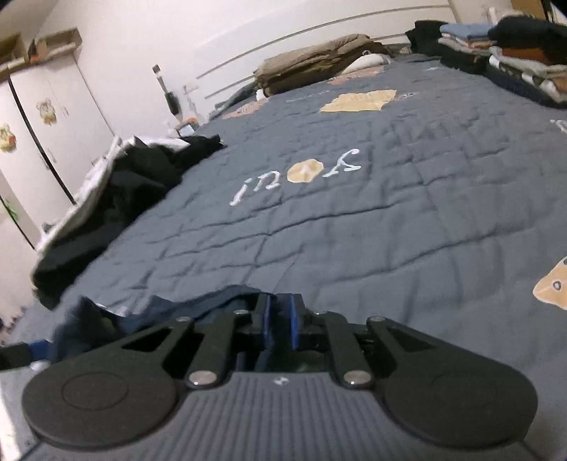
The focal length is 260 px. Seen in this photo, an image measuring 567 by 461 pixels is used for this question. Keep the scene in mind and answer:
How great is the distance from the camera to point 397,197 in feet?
0.837

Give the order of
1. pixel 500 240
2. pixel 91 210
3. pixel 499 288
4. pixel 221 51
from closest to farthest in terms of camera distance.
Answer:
pixel 499 288 → pixel 500 240 → pixel 91 210 → pixel 221 51

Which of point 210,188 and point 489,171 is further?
point 210,188

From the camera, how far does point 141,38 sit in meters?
1.364

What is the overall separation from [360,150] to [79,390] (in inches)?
15.70

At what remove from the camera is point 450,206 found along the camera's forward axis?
0.694 ft

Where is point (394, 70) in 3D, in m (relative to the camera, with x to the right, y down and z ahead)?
(0.458, -0.669, 0.827)

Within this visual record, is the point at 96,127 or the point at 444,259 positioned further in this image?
the point at 96,127

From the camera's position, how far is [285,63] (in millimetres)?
1068

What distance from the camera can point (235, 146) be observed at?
664 mm

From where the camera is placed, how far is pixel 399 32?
3.367ft

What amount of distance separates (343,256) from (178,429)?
20.5 centimetres

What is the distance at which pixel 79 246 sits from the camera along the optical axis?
45.8 cm

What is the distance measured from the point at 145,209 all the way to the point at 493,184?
2.023ft

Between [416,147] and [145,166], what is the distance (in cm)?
55.3

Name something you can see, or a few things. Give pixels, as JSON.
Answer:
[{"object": "navy garment", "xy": [170, 308]}]

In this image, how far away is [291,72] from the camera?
1.085 meters

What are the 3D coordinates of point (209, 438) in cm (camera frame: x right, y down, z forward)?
(-1.3, 3.7, 3.7)
